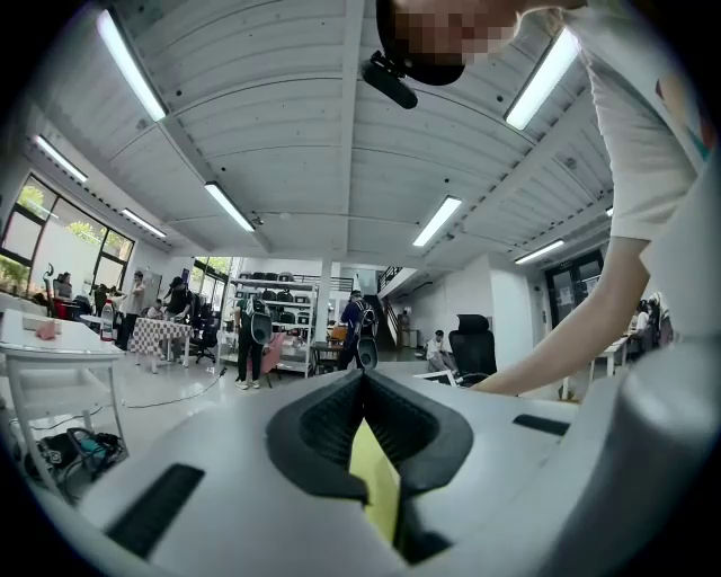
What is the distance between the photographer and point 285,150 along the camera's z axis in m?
1.547

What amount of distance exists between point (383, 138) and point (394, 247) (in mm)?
2529

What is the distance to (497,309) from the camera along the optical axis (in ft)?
10.367

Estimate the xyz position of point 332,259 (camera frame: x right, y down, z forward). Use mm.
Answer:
(-672, -661, 4014)

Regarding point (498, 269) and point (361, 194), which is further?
point (498, 269)

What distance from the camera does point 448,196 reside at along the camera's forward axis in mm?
1685

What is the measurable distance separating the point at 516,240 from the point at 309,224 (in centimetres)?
433.3

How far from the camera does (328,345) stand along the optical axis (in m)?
3.105

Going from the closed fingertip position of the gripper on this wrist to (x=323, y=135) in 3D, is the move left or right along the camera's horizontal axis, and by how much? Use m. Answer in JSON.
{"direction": "left", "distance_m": 0.392}

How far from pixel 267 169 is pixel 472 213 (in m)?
3.046

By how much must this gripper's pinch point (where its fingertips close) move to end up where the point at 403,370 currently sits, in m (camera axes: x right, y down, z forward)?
(0.950, 1.805, 3.437)

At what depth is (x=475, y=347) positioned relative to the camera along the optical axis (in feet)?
4.048

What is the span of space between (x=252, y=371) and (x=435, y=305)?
5125 millimetres

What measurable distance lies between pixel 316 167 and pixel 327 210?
84.4cm

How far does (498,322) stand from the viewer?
3.100 meters

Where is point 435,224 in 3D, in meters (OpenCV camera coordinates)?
(1.039, -0.876, 2.201)

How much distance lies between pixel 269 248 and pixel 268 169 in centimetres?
235.7

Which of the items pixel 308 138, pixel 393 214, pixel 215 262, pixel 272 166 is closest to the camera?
pixel 308 138

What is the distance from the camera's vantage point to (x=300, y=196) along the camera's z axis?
2.323 m

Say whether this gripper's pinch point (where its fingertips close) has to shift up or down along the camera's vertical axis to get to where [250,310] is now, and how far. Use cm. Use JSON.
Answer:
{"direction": "down", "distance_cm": 28.1}

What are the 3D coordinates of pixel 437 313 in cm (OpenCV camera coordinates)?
(242.7, 84.2, 511.5)

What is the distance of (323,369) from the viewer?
298.6cm

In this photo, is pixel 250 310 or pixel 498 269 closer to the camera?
pixel 250 310

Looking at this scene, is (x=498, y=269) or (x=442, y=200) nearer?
(x=442, y=200)

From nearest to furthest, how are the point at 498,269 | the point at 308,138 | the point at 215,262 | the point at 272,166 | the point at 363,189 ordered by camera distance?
the point at 308,138 → the point at 272,166 → the point at 363,189 → the point at 498,269 → the point at 215,262

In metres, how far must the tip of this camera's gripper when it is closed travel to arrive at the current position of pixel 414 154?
2.201

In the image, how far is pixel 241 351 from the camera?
210.0 centimetres
